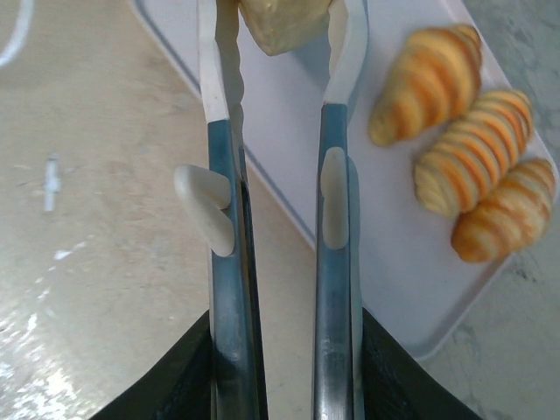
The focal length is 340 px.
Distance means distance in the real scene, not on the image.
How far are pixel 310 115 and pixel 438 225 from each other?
0.158m

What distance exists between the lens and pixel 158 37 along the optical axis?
0.243 meters

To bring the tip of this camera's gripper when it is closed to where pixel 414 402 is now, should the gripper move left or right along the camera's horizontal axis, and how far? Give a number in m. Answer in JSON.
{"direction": "right", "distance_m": 0.019}

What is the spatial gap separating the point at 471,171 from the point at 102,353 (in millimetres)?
306

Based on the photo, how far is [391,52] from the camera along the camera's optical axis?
0.310 m

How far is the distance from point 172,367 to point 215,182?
40 millimetres

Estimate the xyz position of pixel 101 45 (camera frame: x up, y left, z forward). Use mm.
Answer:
(111, 122, 232)

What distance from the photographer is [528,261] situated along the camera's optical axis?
35.6 cm

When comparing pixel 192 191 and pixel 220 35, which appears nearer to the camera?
pixel 192 191

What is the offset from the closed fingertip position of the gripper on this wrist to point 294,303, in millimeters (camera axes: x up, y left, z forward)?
(-42, -10, 172)

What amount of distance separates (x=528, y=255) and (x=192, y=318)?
1.127 feet

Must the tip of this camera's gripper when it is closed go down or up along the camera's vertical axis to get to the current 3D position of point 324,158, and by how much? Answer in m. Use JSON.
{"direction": "up", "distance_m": 0.044}

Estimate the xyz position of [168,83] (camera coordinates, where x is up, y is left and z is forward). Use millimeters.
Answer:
(89, 80, 246)

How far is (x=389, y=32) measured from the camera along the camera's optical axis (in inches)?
12.22

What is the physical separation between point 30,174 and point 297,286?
199 mm

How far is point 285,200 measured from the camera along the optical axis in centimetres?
26.9

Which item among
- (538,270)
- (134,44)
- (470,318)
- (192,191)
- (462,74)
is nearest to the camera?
(192,191)

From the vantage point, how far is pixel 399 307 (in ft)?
0.976

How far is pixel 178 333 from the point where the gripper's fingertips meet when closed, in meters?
0.170

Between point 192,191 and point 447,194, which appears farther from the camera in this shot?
point 447,194

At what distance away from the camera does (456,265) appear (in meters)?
0.321

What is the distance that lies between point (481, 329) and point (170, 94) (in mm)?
350

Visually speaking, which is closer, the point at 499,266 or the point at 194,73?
the point at 194,73

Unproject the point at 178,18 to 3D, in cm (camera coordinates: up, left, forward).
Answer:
(13.8, 7.4, 24.9)

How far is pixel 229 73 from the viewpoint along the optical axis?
100 mm

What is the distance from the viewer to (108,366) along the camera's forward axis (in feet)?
0.731

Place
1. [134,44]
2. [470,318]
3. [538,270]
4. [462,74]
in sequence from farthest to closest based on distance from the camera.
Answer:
[538,270] > [470,318] > [462,74] > [134,44]
